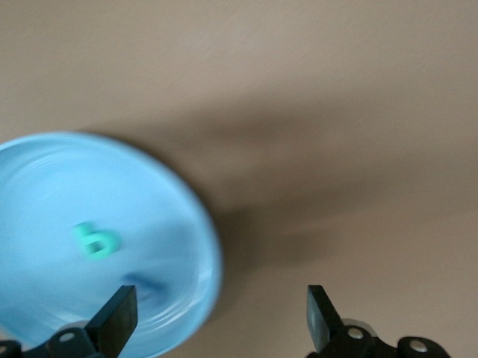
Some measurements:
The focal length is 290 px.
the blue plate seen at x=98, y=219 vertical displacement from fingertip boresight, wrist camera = 3 cm up.
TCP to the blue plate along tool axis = 5 cm.
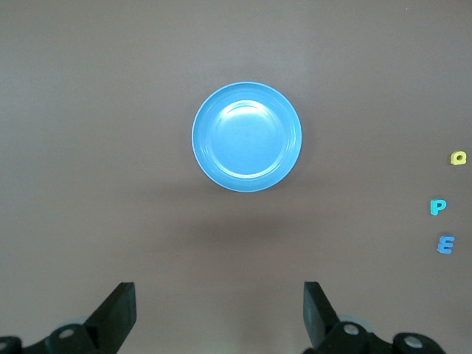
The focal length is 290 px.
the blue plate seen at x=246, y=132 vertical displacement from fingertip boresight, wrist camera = 12 cm up.
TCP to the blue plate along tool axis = 37 cm.
